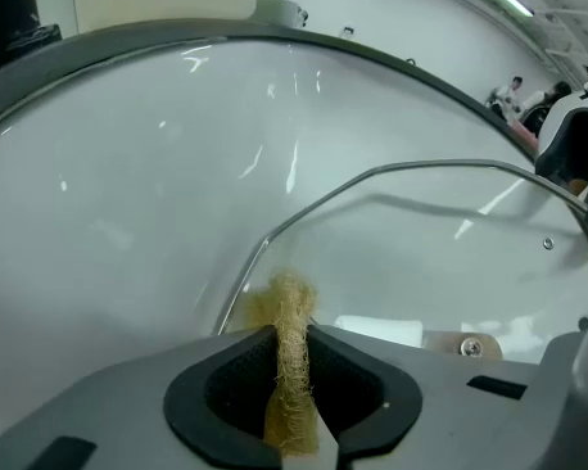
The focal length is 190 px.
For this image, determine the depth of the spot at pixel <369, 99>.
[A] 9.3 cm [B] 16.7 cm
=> [B]
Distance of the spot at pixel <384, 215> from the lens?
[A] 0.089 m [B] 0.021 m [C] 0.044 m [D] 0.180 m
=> [D]
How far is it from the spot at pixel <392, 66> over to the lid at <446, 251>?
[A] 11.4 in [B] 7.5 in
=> [B]
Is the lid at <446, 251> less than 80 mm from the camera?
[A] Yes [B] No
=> [B]
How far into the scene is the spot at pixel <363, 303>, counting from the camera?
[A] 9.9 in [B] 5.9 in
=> [B]
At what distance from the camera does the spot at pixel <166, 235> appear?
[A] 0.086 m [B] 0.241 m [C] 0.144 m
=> [C]
